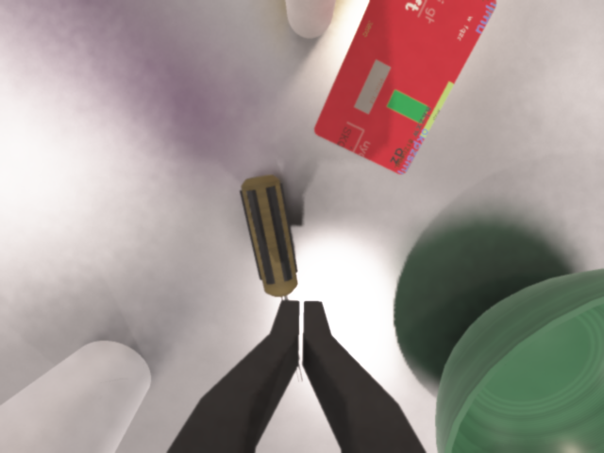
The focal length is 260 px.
- Please report the distance between the lens and the card at pixel (399, 75).
A: 7.0 cm
B: 22.4 cm
C: 39.9 cm
D: 12.5 cm
- D
- In this image, which is closer: the screwdriver at pixel (271, 236) or the bowl at pixel (536, 381)?
A: the screwdriver
B: the bowl
- A
- Please report the distance between the lens and the point at (290, 98).
A: 12.9 cm
B: 7.1 cm
C: 23.5 cm
- A
